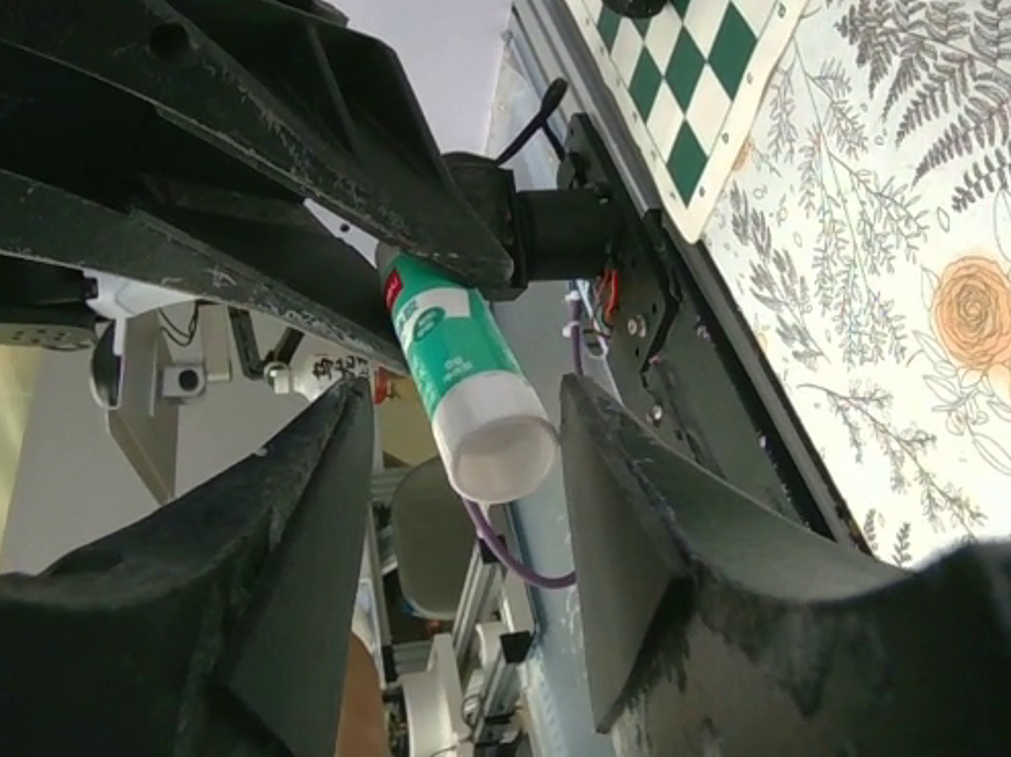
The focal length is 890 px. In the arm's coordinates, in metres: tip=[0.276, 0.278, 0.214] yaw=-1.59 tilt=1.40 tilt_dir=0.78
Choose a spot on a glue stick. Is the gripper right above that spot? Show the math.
Glue stick: pixel (496, 434)
Spot straight below the gripper: (466, 384)
Offset right in the picture ≈ 0.006 m
Offset up in the picture ≈ -0.007 m
Picture right, in the arm's axes = (cos(yaw), sin(yaw)) = (cos(-1.59), sin(-1.59)) = (-0.019, -1.000)
Picture up, in the arm's axes = (-sin(yaw), cos(yaw)) = (1.000, -0.019)
Move = offset right · picture right + offset up · picture up = 0.006 · (-0.019, -1.000) + (-0.007) · (1.000, -0.019) = (-0.007, -0.006) m
New position = tip + move = (0.276, 0.278) + (-0.007, -0.006) = (0.269, 0.272) m
Length of the move = √((-0.007)² + (-0.006)²) = 0.009 m
Lined up (within 0.02 m)? 0.009 < 0.02, so yes
